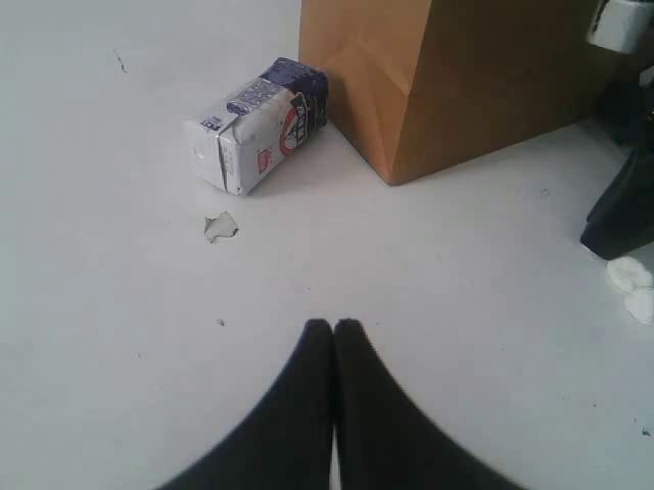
What's the distance to the surface at 127,462 from the camera position, in mm?
Answer: 210
What's nearer the camera in this picture, the surface at 127,93 or the small pale scrap at 220,228?
Answer: small pale scrap at 220,228
depth of the surface at 218,57
In mm, please.
Answer: 459
How far is the surface at 589,446 from me, looking through this camera, in mm?
Answer: 230
Quick check: how far is the small pale scrap at 220,228 from the surface at 127,462, in mm?
Answer: 139
What's the range from the camera to the surface at 74,452, in mm?
Answer: 211
How far is the surface at 74,452 located from the surface at 589,446, in mm?
Answer: 224
Tell me the distance from the camera to the surface at 501,191. In mm, please.
Answer: 354
